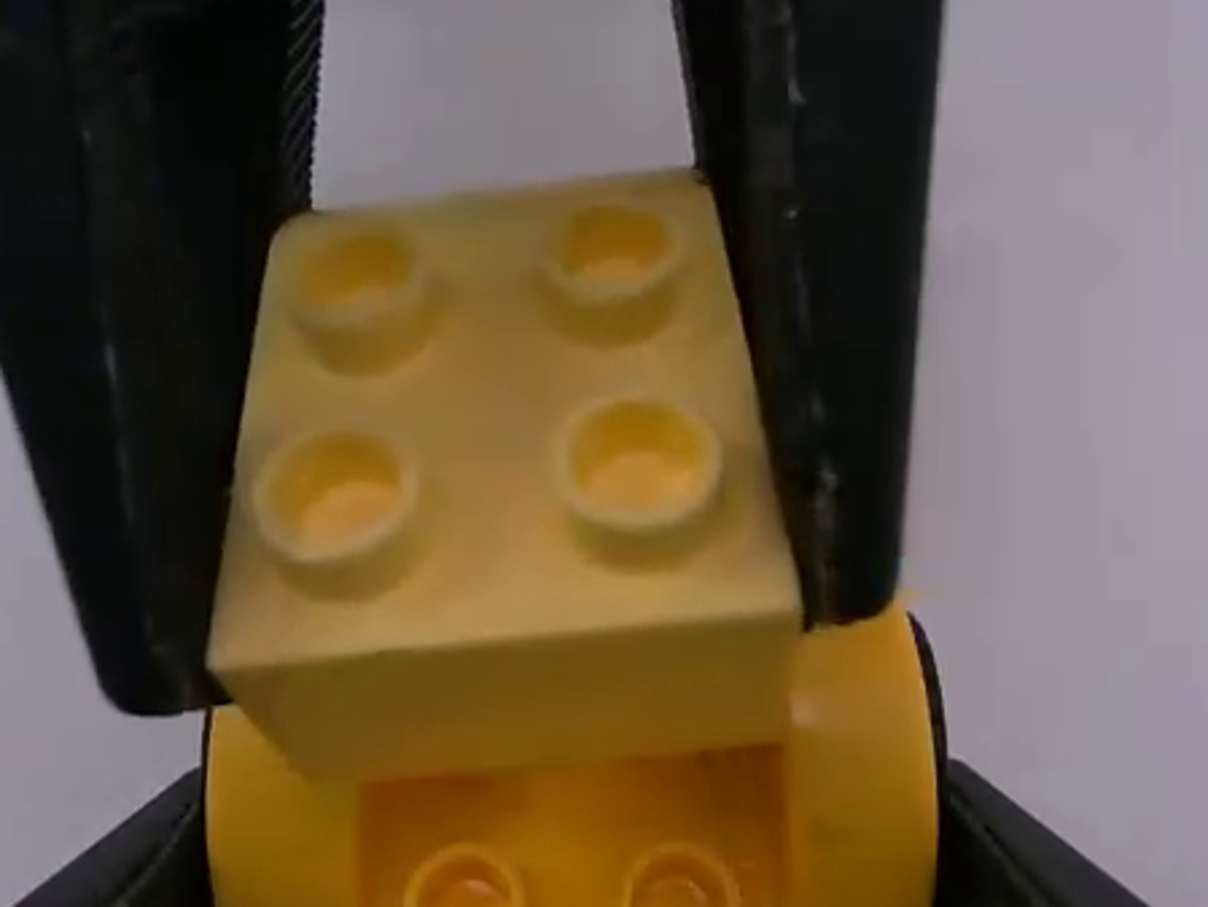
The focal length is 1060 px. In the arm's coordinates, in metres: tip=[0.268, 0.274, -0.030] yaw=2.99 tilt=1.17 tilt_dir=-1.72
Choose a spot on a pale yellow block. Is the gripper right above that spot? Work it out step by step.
Pale yellow block: at (504, 466)
Spot straight below the gripper: (581, 827)
Gap right in the picture ≈ -0.004 m
Gap up in the picture ≈ 0.005 m
Picture right, in the arm's axes = (cos(yaw), sin(yaw)) = (cos(2.99), sin(2.99)) = (-0.989, 0.151)
Picture up, in the arm's axes = (-sin(yaw), cos(yaw)) = (-0.151, -0.989)
Move = gap right * picture right + gap up * picture up = -0.004 * (-0.989, 0.151) + 0.005 * (-0.151, -0.989) = (0.003, -0.006) m
Target = tip + move = (0.268, 0.274) + (0.003, -0.006) = (0.271, 0.268) m
Length of the move = sqrt(0.003^2 + (-0.006)^2) = 0.007 m
Lined up (within 0.02 m)? 0.007 < 0.02, so yes
